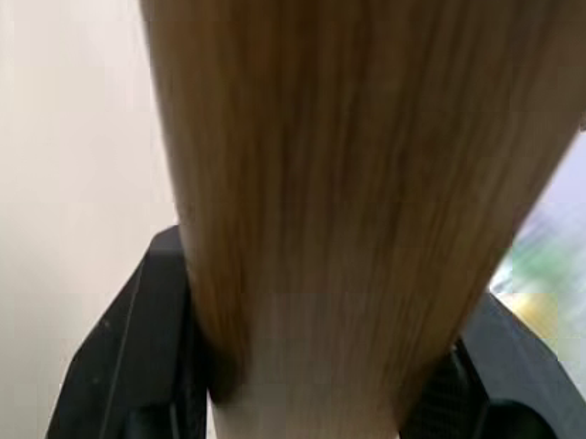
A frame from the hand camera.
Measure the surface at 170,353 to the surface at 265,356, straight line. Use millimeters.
10 millimeters
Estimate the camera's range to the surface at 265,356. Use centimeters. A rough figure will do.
6 centimeters
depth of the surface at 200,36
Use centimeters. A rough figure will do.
4 centimeters
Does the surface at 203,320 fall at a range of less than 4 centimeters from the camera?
No
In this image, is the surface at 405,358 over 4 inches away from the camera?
No
